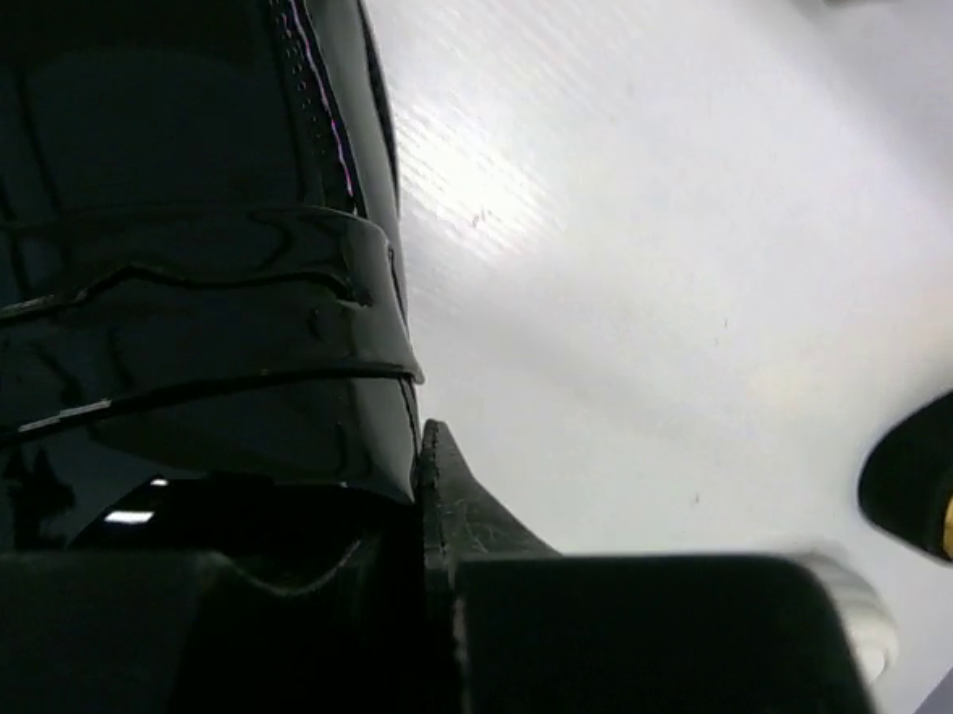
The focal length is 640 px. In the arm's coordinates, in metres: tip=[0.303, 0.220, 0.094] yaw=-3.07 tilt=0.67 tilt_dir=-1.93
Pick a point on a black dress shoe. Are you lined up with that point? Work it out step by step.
Black dress shoe: at (160, 261)
Going straight down, the gripper lands at: (357, 359)
Error right in the image ≈ -0.048 m
Error up in the image ≈ 0.047 m
Image right, in the arm's axes = (cos(yaw), sin(yaw)) = (cos(-3.07), sin(-3.07)) = (-0.997, -0.072)
Image up, in the arm's axes = (-sin(yaw), cos(yaw)) = (0.072, -0.997)
Move = error right * image right + error up * image up = -0.048 * (-0.997, -0.072) + 0.047 * (0.072, -0.997) = (0.051, -0.043) m
New position = tip + move = (0.303, 0.220) + (0.051, -0.043) = (0.354, 0.177) m
Length of the move = sqrt(0.051^2 + (-0.043)^2) = 0.067 m
Lined up (within 0.02 m)? 0.067 >= 0.02, so no
